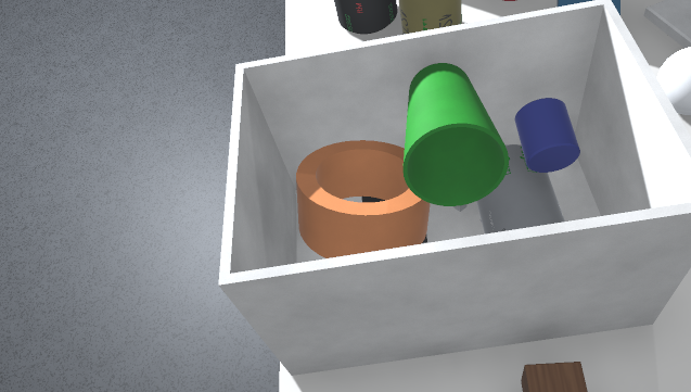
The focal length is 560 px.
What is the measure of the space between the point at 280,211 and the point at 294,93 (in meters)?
0.104

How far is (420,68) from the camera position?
1.520 ft

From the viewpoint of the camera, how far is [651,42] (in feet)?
2.036

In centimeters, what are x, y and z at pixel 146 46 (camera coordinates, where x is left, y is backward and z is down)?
(66.6, -190.5, -50.4)

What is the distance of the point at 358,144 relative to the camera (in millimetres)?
470

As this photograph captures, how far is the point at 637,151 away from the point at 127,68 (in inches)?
69.27

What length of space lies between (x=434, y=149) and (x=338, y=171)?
0.082 metres

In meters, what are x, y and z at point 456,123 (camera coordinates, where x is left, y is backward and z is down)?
(-0.072, -0.360, -0.047)

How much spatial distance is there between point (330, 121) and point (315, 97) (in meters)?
0.032

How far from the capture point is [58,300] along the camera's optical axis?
136.6 centimetres

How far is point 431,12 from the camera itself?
62.8 cm

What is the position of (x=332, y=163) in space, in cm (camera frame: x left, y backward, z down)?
(1.1, -46.0, -2.7)

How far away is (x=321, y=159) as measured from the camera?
45.1cm

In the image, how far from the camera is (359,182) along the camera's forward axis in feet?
1.586

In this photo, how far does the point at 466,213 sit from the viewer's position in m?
0.531

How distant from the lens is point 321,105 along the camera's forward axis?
1.609 feet

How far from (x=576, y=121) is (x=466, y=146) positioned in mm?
158
